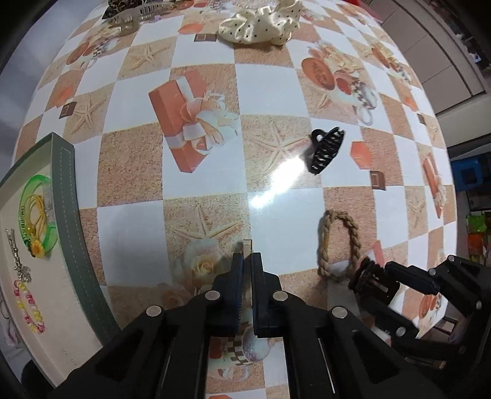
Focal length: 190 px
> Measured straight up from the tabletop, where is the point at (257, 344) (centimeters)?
Measured up from the tabletop, the point at (257, 344) is at 0.0 centimeters.
